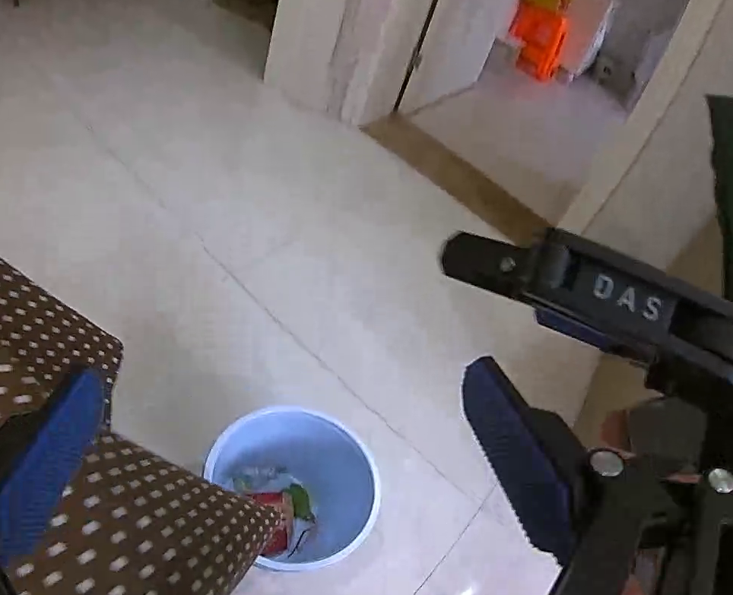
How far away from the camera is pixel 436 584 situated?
0.772 metres

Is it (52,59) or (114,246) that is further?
(52,59)

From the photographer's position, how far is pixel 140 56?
1.557m

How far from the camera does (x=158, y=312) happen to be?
3.030ft

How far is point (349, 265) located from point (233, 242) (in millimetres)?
298

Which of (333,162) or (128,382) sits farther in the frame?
(333,162)

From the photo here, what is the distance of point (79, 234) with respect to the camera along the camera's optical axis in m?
0.964

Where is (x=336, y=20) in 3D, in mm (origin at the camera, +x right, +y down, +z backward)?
(-78, -1016, -1515)

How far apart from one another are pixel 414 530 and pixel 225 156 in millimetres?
1124

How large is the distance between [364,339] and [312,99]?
1.079 m

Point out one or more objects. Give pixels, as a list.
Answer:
- crumpled red wrapper [277,541]
- pale blue bucket [227,439]

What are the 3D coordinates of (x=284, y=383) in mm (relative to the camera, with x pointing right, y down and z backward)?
(-161, 176, -934)

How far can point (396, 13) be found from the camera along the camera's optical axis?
1.464 m

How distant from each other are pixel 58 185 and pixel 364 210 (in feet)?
2.855

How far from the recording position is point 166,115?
53.33 inches

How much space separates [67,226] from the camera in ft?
3.159

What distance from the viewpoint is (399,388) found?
3.340 feet
